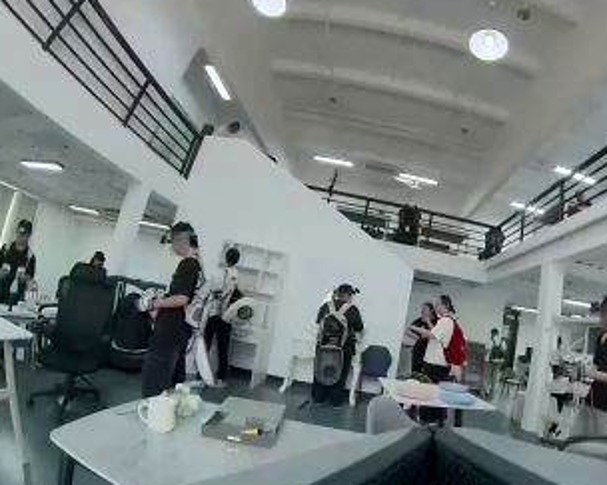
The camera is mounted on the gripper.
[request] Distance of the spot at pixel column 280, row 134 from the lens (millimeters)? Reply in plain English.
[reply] The camera sees the spot at pixel column 280, row 134 at a depth of 8589 mm.
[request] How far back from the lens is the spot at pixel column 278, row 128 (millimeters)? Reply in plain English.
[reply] The z-distance from the camera to the spot at pixel column 278, row 128 is 8387 mm.
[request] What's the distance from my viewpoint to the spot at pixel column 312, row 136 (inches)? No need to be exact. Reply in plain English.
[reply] Relative to the camera, the spot at pixel column 312, row 136 sits at a depth of 359 in.
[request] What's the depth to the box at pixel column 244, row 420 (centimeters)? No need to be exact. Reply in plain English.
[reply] The camera sees the box at pixel column 244, row 420 at a depth of 105 cm.
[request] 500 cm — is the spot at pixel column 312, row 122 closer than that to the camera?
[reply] Nope.
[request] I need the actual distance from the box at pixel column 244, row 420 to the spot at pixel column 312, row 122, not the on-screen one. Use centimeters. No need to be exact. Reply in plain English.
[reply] The box at pixel column 244, row 420 and the spot at pixel column 312, row 122 sit about 845 cm from each other.
